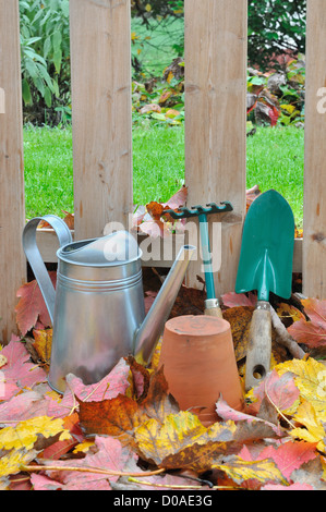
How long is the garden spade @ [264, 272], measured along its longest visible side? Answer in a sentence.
In the real world, the longest dimension of the garden spade @ [264, 272] is about 30.3 centimetres.
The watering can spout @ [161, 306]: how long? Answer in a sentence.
In the real world, the longest dimension of the watering can spout @ [161, 306] is about 16.9 centimetres.
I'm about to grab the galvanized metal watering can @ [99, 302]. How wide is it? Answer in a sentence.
The real-world width of the galvanized metal watering can @ [99, 302] is close to 21.8 centimetres.
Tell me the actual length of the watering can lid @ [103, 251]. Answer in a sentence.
Based on the photo, the length of the watering can lid @ [103, 251] is estimated at 11.1 centimetres.
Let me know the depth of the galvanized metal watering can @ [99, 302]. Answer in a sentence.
The distance from the camera to the galvanized metal watering can @ [99, 302] comes out to 118.2 centimetres.
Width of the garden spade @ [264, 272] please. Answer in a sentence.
Side to side, the width of the garden spade @ [264, 272] is about 8.1 centimetres.
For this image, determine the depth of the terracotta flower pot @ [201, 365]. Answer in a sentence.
Seen from the camera, the terracotta flower pot @ [201, 365] lies at a depth of 109.0 centimetres.
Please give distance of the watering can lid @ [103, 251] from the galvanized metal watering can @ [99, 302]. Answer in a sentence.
Taking depth into account, the watering can lid @ [103, 251] and the galvanized metal watering can @ [99, 302] are 7.1 centimetres apart.
